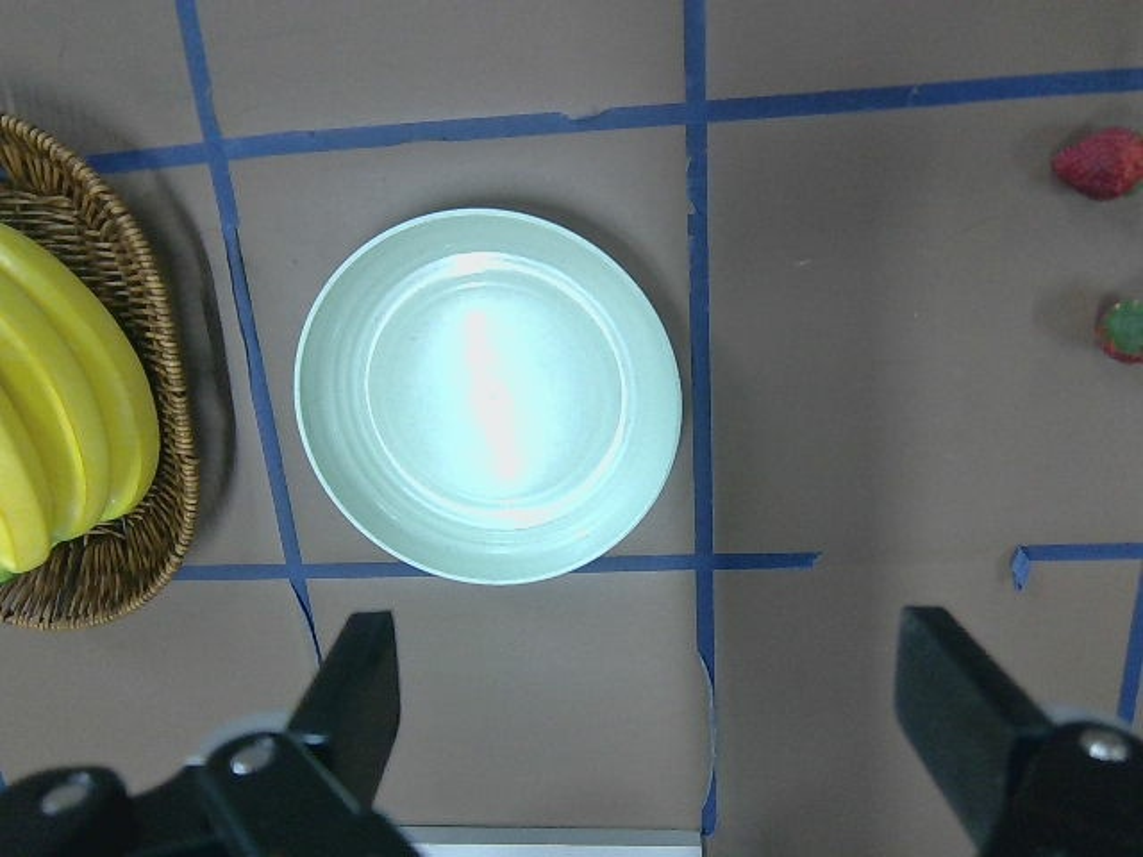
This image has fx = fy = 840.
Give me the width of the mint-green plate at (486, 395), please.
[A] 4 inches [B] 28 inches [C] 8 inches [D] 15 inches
C
